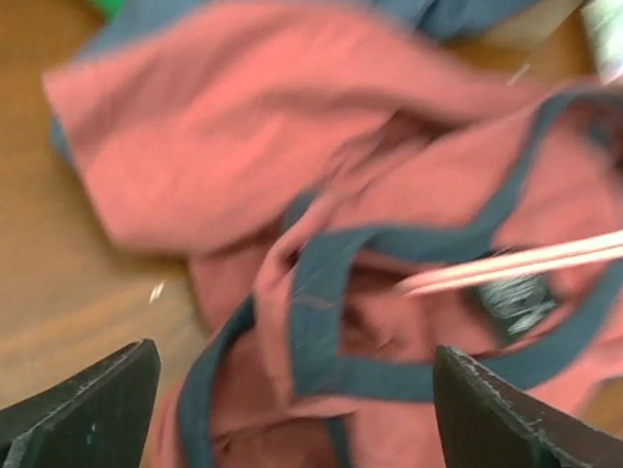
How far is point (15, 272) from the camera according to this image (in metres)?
0.26

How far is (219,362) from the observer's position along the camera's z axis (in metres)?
0.22

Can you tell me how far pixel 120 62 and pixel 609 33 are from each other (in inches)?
13.84

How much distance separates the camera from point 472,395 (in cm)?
10.9

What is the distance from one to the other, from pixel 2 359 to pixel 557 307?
23.9cm

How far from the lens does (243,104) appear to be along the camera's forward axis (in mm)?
247

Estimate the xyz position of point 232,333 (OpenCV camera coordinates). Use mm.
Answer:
(-32, 40, 224)

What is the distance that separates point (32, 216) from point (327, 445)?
0.575 feet

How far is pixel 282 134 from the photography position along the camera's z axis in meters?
0.26

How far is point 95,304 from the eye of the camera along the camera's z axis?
26.2 cm

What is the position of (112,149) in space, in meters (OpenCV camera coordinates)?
(-0.083, -0.035, 0.238)

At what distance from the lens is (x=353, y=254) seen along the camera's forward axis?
17.4 centimetres

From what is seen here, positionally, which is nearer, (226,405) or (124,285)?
(226,405)

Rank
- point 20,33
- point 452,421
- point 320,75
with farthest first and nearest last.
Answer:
point 20,33 > point 320,75 > point 452,421

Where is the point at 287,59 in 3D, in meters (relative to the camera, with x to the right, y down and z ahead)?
(-0.010, -0.075, 0.248)

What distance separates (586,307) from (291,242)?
13.4 centimetres

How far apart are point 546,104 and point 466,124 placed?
47 mm

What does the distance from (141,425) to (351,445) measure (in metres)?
0.09

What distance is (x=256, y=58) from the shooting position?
0.25 meters

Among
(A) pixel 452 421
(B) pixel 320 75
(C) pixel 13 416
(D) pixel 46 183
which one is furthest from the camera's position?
(D) pixel 46 183

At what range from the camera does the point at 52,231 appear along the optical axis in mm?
268

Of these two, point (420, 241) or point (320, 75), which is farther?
point (320, 75)
